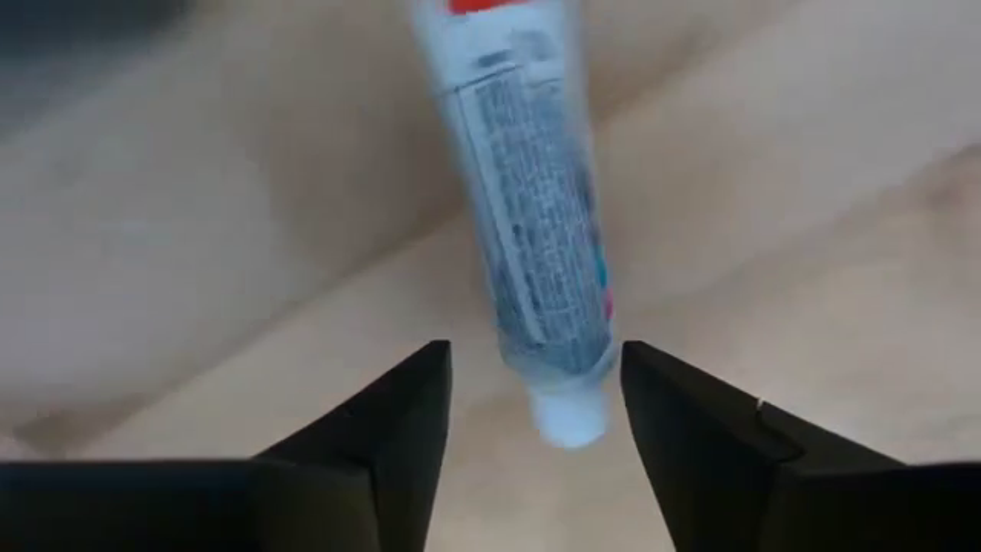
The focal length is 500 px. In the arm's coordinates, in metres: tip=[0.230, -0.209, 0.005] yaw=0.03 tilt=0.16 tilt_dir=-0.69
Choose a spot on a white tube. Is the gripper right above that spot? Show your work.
White tube: at (529, 230)
Going straight down, the gripper lands at: (532, 343)
Offset right in the image ~ -0.007 m
Offset up in the image ~ 0.038 m
Image right, in the arm's axes = (cos(yaw), sin(yaw)) = (cos(0.03), sin(0.03)) = (1.000, 0.030)
Image up, in the arm's axes = (-sin(yaw), cos(yaw)) = (-0.030, 1.000)
Move = offset right * image right + offset up * image up = -0.007 * (1.000, 0.030) + 0.038 * (-0.030, 1.000) = (-0.008, 0.038) m
Target = tip + move = (0.230, -0.209) + (-0.008, 0.038) = (0.222, -0.171) m
Distance to move = sqrt((-0.008)**2 + 0.038**2) = 0.039 m
Lined up (within 0.02 m)? 0.039 >= 0.02, so no
